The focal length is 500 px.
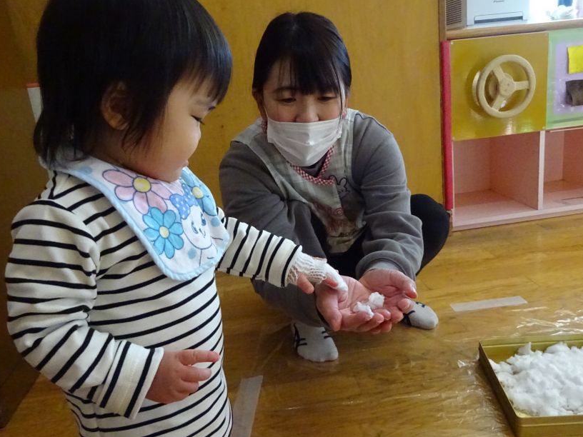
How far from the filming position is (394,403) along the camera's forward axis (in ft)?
2.84

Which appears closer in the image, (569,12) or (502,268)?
(502,268)

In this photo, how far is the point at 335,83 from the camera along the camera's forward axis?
0.89 meters

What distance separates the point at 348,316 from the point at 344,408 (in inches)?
8.6

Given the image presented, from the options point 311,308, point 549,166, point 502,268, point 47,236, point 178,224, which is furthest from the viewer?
point 549,166

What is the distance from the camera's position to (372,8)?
145 cm

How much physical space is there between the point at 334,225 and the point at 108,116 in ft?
2.30

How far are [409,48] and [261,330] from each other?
0.94 m

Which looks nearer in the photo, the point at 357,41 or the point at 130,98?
the point at 130,98

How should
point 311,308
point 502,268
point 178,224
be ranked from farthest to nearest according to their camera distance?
point 502,268, point 311,308, point 178,224

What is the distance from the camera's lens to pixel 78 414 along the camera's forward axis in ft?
1.73

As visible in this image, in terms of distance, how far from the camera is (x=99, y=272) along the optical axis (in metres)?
0.47

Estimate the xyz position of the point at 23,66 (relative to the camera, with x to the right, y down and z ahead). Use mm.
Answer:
(-682, -387, 1318)

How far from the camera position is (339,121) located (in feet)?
3.15

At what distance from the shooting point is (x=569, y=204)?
1.76m

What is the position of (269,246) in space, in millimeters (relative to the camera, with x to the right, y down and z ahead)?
(-27, 36, 633)

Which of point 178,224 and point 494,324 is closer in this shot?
point 178,224

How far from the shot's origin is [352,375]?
0.97m

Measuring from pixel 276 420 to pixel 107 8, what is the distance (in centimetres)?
69

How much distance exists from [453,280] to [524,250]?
1.04 ft

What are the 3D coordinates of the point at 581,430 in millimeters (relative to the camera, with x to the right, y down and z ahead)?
(442, 322, 726)

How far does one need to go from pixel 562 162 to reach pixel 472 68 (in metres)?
0.83

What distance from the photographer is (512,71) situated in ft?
5.04
